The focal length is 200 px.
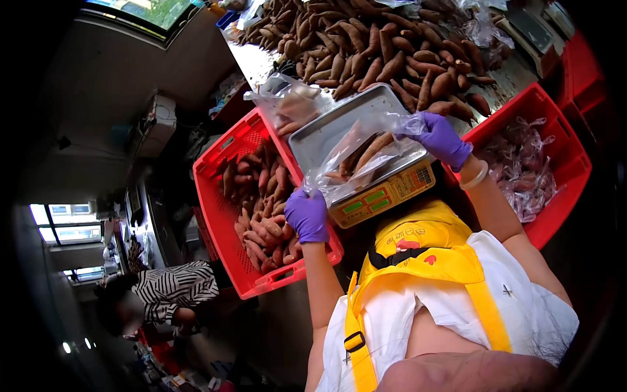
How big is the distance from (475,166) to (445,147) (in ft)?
0.227

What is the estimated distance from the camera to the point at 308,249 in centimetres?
38.5

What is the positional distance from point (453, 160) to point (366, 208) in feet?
1.099

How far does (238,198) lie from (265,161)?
216mm

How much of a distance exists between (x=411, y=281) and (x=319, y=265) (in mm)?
193

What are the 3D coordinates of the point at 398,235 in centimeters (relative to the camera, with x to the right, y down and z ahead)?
(15.5, 8.3, 39.7)

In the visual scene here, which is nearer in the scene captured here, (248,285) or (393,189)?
(393,189)

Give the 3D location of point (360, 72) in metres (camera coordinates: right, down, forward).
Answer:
(0.127, -0.436, 0.602)

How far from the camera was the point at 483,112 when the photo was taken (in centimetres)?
48.2

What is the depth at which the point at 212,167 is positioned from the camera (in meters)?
0.818

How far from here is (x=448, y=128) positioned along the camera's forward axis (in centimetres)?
27.2

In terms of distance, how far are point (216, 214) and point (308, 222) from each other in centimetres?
59.4

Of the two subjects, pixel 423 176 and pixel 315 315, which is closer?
pixel 315 315

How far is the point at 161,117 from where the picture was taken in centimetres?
121.5

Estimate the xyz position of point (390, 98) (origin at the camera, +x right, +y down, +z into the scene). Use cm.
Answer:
(18.9, -27.9, 50.0)

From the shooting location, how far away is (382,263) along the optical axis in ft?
1.242

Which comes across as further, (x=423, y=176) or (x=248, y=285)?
(x=248, y=285)

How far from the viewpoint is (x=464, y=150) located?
0.259 metres

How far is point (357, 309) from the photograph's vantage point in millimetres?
226

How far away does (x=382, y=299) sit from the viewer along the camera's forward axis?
0.748 ft

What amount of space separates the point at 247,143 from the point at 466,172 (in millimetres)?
788
